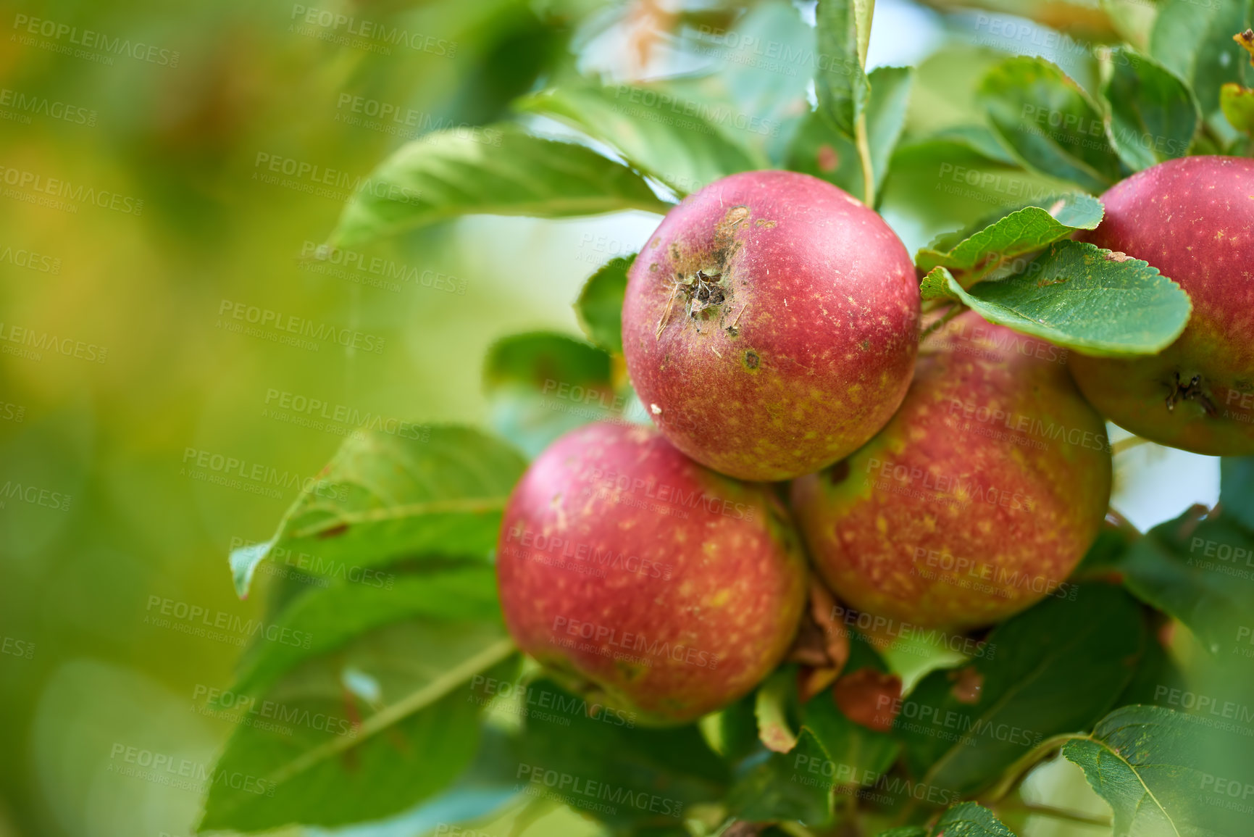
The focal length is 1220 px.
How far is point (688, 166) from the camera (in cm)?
28.7
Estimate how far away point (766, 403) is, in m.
0.232
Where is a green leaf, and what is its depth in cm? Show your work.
Pixel: (489, 183)
Endpoints: (349, 201), (642, 178)
Span in pixels = sqrt((642 - 349)^2 + (201 - 178)^2) = 294 px
True span: about 7.1 cm
Depth = focal length * true span / span in pixels = 1220 * 7.1 / 294 = 29.5 cm
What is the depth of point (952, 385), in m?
0.257
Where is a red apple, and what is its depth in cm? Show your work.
Pixel: (966, 487)
Endpoints: (850, 603), (1068, 379)
Span in pixels = sqrt((1068 - 850)^2 + (603 - 379)^2) = 313 px
True span: about 6.6 cm
Depth = focal length * true span / span in pixels = 1220 * 6.6 / 313 = 25.7 cm
